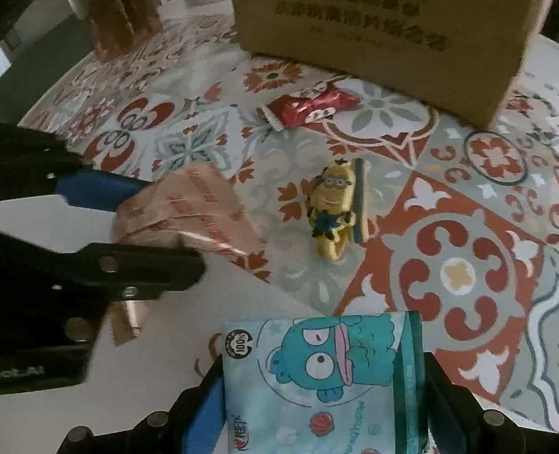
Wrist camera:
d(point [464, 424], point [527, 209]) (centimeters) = 14.8
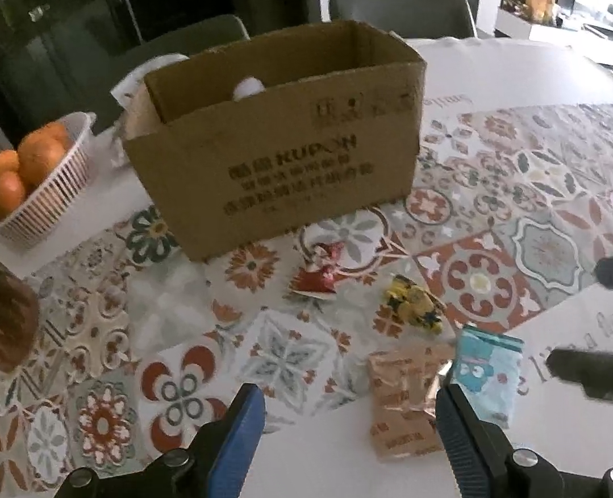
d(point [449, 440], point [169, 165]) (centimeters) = 24.2
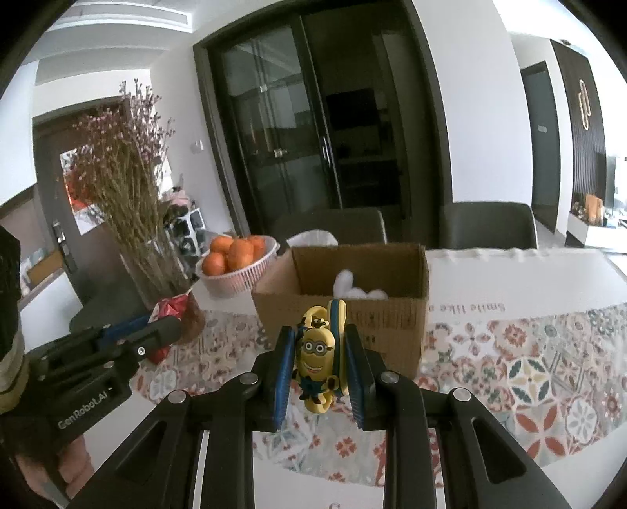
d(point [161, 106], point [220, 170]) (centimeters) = 90.2
